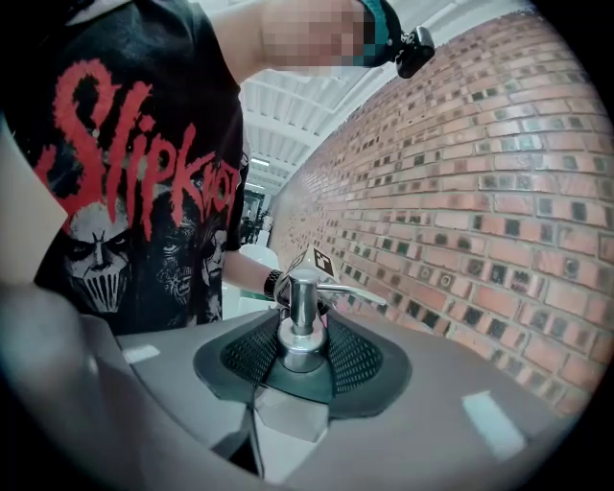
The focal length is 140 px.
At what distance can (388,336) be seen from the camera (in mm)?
64

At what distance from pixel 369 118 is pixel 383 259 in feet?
3.399

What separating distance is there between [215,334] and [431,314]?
537 mm

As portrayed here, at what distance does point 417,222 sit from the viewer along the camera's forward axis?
451mm

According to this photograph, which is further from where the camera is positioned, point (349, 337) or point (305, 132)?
point (305, 132)

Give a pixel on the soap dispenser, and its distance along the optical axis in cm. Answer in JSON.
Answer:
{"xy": [300, 325], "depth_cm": 9.3}

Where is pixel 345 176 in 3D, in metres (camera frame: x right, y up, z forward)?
(0.307, 0.474, 1.021)

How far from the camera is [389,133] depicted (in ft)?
2.128

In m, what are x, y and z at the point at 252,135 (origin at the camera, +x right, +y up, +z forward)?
(-1.147, 2.294, 2.699)

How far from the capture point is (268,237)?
408.9 centimetres

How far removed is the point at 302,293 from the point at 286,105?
2610mm

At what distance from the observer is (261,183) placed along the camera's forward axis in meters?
4.422

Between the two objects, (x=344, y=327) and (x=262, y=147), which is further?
(x=262, y=147)

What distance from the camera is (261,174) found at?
4167 mm

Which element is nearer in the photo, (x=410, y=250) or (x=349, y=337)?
(x=349, y=337)

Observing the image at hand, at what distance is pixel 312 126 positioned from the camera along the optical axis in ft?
6.829

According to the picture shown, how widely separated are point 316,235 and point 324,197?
1.210 ft

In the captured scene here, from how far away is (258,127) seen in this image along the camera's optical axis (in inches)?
85.91
